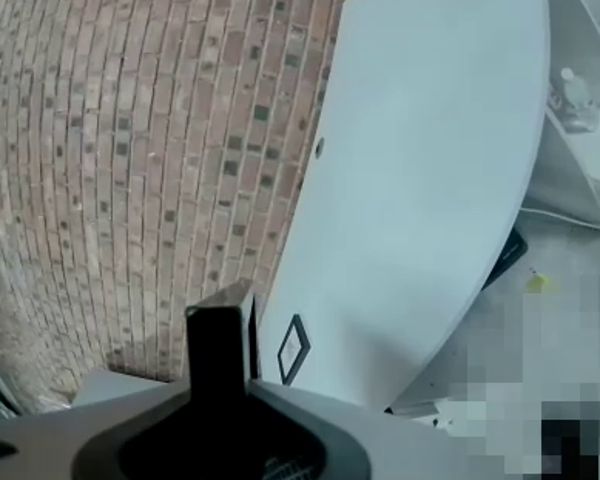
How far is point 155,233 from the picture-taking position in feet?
2.275

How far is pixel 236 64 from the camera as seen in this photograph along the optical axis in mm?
601

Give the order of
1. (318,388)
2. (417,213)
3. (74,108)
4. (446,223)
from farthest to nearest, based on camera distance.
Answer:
(74,108) → (318,388) → (417,213) → (446,223)

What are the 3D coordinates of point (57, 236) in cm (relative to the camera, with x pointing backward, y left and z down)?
(-58.1, 89.3, -4.3)

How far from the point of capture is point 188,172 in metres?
0.665

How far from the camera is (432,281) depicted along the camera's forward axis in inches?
10.12

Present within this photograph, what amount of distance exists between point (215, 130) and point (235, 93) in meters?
0.126

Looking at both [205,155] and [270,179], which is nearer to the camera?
[205,155]

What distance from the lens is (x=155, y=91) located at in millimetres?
558

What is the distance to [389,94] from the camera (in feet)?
1.255

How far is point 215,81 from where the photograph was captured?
1.971ft

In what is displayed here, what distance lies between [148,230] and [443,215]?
792 millimetres

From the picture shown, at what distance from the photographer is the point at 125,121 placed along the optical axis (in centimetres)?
55.7

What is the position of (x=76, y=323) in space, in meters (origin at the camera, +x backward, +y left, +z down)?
(-0.704, 1.006, 0.368)

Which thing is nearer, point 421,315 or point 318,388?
point 421,315

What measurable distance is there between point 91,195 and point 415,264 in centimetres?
90.3

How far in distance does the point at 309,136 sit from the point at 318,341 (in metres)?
0.592

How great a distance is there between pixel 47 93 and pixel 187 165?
0.583m

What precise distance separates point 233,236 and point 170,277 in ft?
0.948

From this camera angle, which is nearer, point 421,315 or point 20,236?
point 421,315

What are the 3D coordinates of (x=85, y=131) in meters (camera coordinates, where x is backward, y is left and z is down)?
(-0.521, 0.652, -0.382)

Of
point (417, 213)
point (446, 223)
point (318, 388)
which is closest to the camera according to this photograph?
point (446, 223)

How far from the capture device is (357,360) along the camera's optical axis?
334mm
